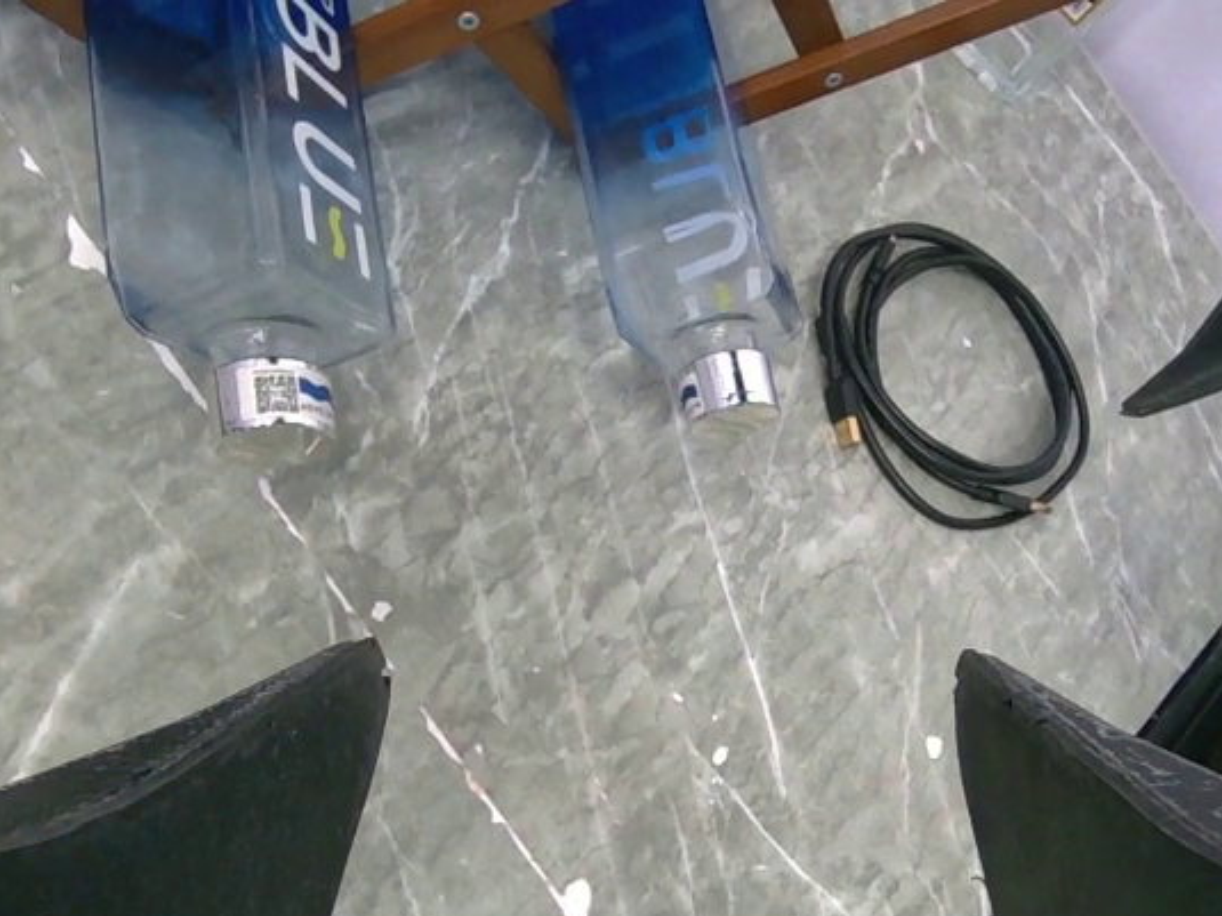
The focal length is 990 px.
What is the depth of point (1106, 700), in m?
0.50
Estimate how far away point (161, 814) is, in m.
0.09
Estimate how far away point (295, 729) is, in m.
0.12
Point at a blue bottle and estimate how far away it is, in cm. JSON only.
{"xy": [236, 172], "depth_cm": 26.6}
